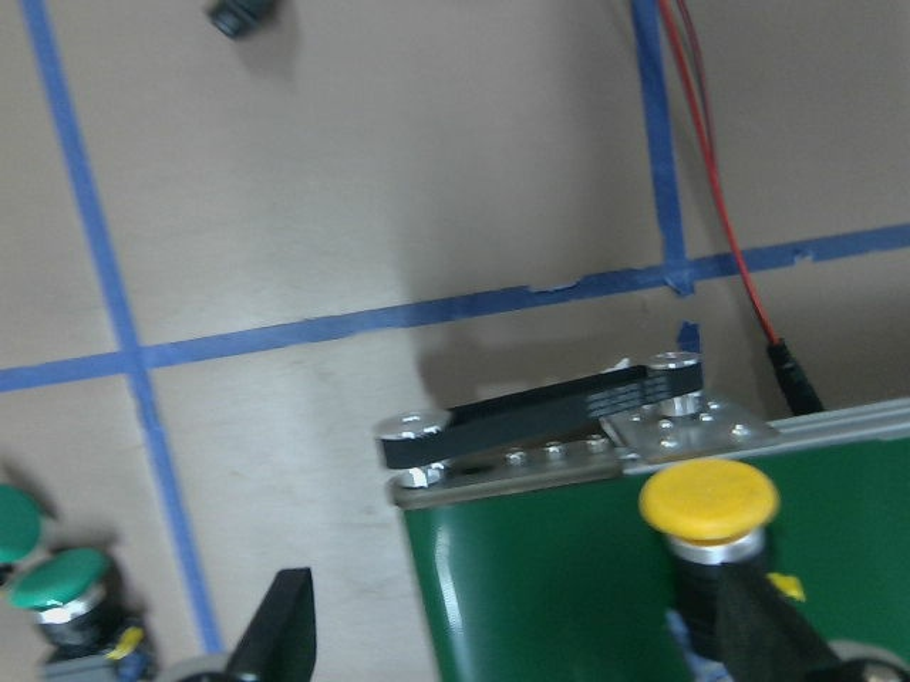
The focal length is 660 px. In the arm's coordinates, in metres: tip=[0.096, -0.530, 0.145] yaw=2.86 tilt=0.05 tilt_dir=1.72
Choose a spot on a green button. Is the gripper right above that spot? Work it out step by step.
Green button: at (64, 576)
Where the gripper would land: (490, 470)
Error right in the image ≈ -0.192 m
Error up in the image ≈ -0.067 m
Image right, in the arm's axes = (cos(yaw), sin(yaw)) = (cos(2.86), sin(2.86)) = (-0.961, 0.278)
Image up, in the arm's axes = (-sin(yaw), cos(yaw)) = (-0.278, -0.961)
Move = error right × image right + error up × image up = -0.192 × (-0.961, 0.278) + (-0.067) × (-0.278, -0.961) = (0.203, 0.011) m
New position = tip + move = (0.096, -0.530) + (0.203, 0.011) = (0.299, -0.519) m
Distance to move = √(0.203² + 0.011²) = 0.203 m
Lined up (within 0.02 m)? 0.203 ≥ 0.02, so no
